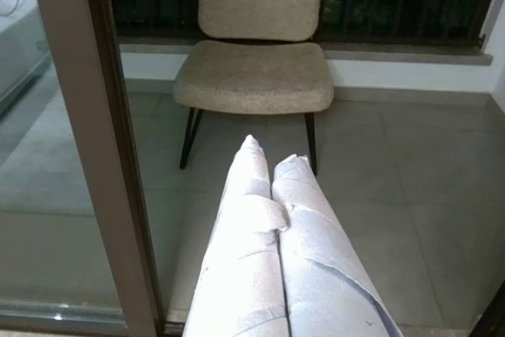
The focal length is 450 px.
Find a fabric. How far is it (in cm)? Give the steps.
Pixel: (238, 78)
Edge pixels: (177, 76), (332, 79)
Apparent span = √((332 - 177)² + (79 - 76)²) = 155 px
Real span ≈ 62.1 cm
Depth = focal length × real span / apparent span = 450 × 62.1 / 155 = 180.3 cm
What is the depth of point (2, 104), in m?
0.842
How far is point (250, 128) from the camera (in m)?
2.158
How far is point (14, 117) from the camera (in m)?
0.862
